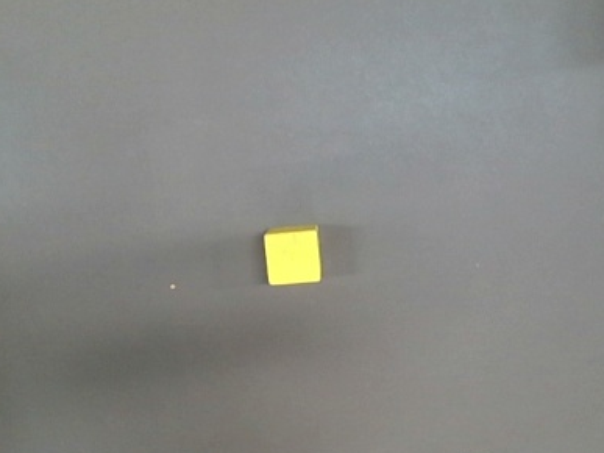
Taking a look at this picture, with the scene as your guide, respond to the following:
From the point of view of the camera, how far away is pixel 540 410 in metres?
0.619

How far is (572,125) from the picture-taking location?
22.86 inches

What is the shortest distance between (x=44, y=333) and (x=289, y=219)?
0.288 metres

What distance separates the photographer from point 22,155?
2.031ft

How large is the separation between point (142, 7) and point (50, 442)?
18.45 inches

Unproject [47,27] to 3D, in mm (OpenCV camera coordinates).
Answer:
(-247, -193, 601)

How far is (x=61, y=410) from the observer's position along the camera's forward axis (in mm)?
653

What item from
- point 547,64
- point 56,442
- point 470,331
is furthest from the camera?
point 56,442

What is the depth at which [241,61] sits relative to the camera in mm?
594

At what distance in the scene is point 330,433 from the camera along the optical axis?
637mm

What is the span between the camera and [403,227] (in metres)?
0.604

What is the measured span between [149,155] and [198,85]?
0.086 m

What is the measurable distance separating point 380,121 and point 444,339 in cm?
23.2

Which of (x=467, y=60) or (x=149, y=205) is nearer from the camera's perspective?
(x=467, y=60)

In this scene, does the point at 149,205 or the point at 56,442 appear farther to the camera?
the point at 56,442

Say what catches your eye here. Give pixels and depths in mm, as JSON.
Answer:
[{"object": "yellow block", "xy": [292, 255], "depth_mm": 563}]

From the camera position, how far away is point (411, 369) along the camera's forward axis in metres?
0.622

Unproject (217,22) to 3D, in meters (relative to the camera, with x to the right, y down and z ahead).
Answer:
(-0.080, -0.195, 0.590)
